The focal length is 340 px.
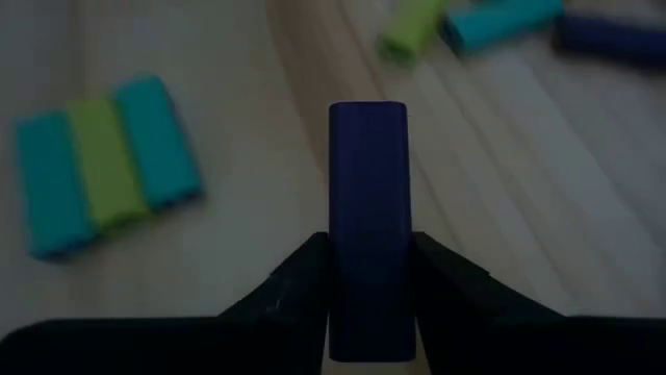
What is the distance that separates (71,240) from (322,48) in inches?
6.64

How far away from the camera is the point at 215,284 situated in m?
0.153

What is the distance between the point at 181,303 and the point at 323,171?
91 mm

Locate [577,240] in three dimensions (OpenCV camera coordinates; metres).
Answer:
(0.118, 0.024, 0.164)

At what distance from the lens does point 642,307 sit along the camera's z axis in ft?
0.495

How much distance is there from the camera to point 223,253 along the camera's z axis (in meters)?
0.159

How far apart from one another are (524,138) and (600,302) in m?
0.089

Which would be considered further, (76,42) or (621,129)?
(76,42)

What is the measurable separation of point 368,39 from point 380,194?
15.4cm

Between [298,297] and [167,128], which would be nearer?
[298,297]

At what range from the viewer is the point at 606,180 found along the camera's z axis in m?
0.177

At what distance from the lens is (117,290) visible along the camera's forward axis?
5.97 inches

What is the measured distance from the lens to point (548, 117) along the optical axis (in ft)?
0.634

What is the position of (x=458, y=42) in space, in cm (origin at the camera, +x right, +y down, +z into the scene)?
(7.4, -9.0, 20.4)

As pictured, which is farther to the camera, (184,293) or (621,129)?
(621,129)

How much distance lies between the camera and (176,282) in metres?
0.153

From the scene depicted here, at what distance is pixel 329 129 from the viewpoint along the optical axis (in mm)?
106

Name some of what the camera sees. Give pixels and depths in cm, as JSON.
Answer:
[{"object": "purple block", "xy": [366, 225], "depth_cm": 9.7}]
